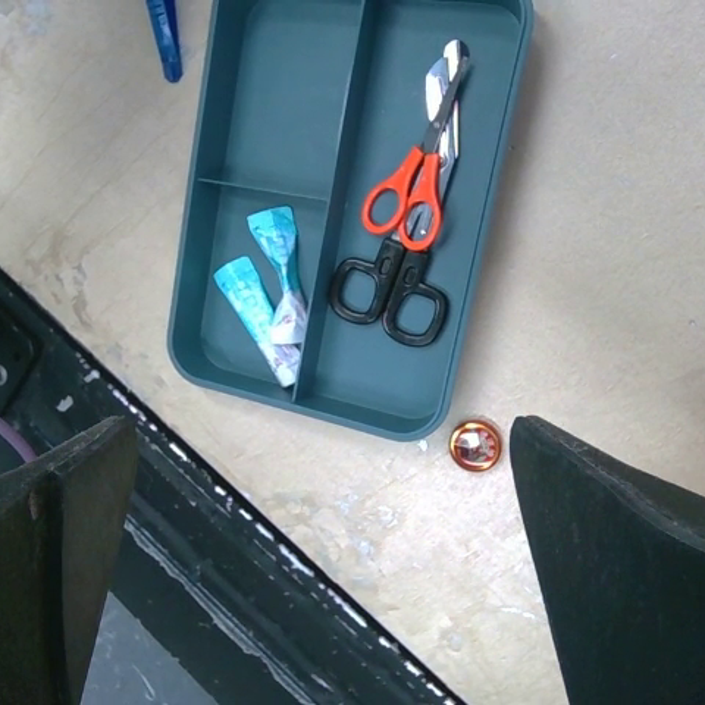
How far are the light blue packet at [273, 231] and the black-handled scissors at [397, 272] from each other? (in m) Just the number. 0.070
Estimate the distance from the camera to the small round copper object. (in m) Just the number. 0.322
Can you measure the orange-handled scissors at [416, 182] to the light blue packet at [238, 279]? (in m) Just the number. 0.110
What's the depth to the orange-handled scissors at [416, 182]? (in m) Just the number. 0.314
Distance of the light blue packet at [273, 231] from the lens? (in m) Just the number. 0.340
